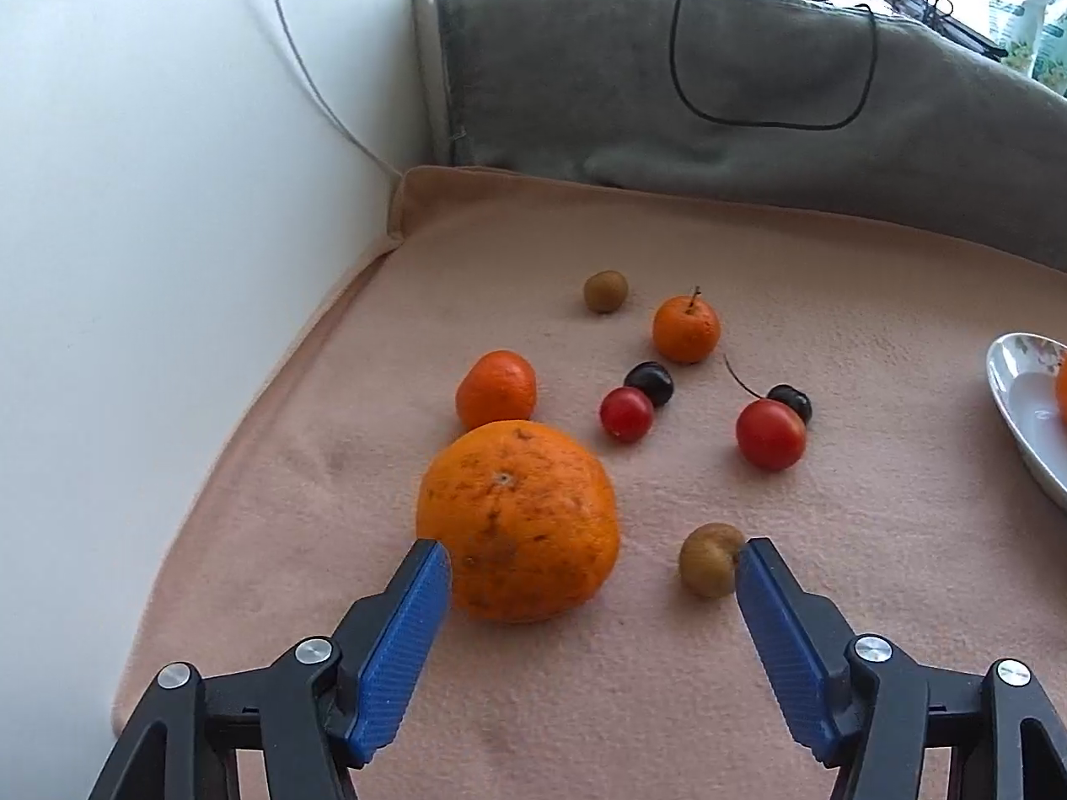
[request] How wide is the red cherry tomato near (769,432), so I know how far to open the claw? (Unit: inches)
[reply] 1.3 inches
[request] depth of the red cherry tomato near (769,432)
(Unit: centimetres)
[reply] 21.8 centimetres
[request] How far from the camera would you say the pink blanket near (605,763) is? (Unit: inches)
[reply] 5.7 inches
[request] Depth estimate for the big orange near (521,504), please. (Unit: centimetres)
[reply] 16.1 centimetres
